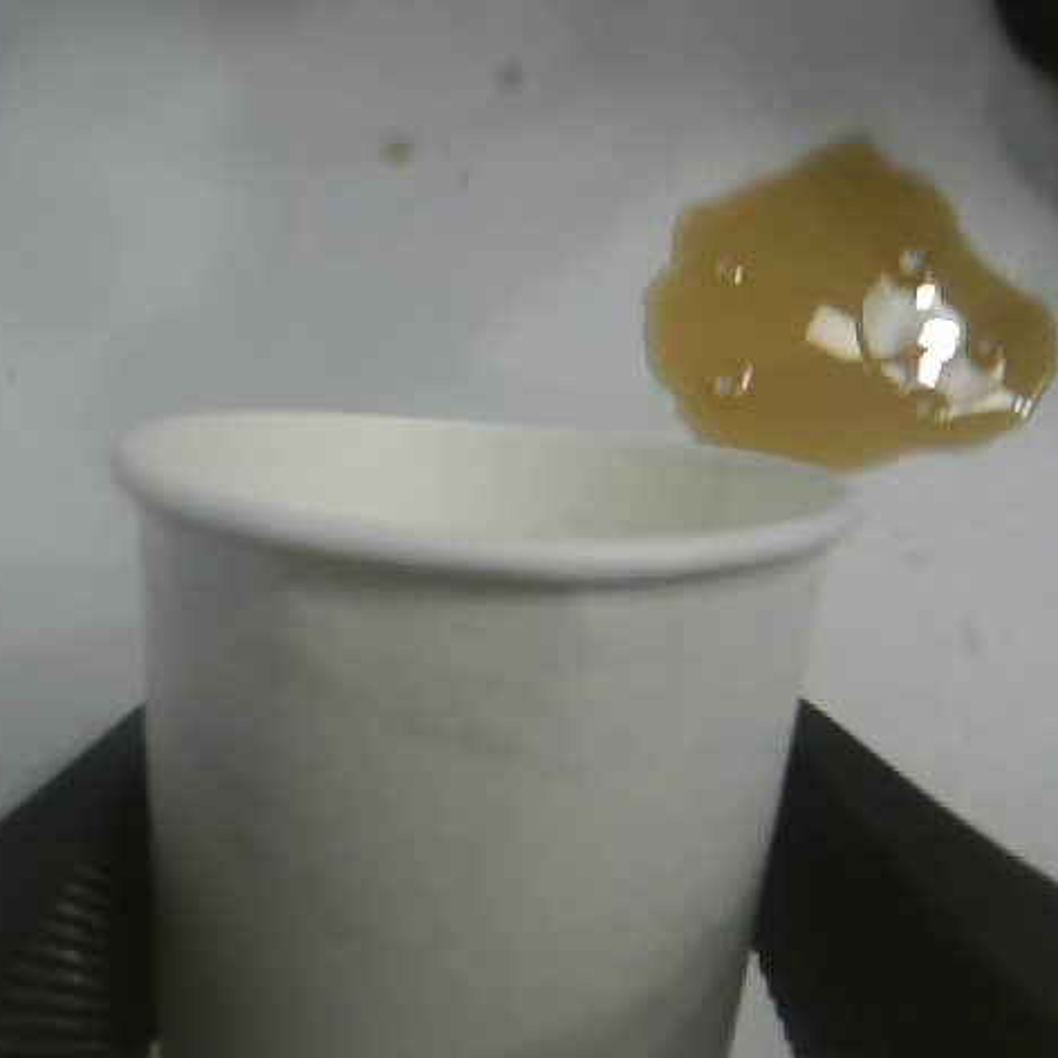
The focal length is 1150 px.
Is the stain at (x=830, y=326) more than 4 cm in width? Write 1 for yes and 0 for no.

1

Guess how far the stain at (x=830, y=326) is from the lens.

Its depth is about 196 mm.

